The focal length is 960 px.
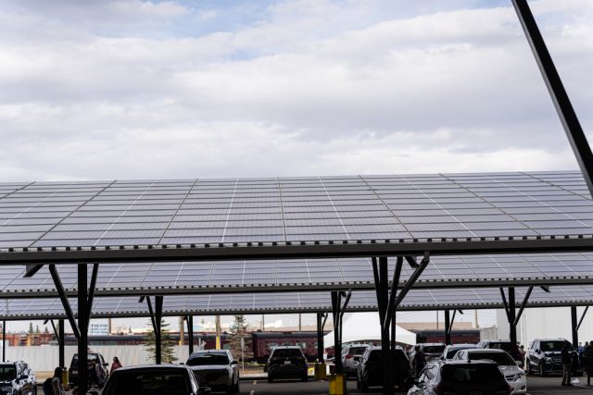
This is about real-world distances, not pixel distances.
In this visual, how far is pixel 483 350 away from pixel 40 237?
42.6ft

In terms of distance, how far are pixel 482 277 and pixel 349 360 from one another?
15.2 m

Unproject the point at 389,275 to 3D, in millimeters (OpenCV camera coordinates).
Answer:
(3527, 2948, 36406)

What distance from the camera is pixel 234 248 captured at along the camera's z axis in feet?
62.2

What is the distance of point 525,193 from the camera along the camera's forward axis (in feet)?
82.4

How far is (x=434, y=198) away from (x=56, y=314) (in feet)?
76.5

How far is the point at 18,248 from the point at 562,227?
1090 centimetres

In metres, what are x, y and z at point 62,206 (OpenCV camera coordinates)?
(-5.85, 0.23, 24.02)

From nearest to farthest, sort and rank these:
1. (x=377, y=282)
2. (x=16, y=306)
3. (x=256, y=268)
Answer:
(x=377, y=282), (x=256, y=268), (x=16, y=306)

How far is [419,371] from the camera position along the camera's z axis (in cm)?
3528

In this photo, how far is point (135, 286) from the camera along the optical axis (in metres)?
32.5

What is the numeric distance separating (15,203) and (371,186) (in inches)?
381

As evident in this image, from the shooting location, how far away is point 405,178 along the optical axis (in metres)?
28.6

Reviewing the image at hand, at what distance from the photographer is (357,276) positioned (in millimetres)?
34906

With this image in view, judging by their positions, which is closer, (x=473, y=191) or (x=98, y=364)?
(x=473, y=191)

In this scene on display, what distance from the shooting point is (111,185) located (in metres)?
28.3

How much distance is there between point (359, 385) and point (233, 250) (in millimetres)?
16972

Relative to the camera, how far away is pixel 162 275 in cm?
3325

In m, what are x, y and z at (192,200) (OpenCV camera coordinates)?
(-2.78, 0.07, 25.66)

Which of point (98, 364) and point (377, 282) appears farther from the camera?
point (98, 364)

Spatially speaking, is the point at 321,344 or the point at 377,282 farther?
the point at 321,344

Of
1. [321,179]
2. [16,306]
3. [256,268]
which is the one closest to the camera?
[321,179]

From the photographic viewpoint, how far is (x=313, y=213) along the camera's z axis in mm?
22906
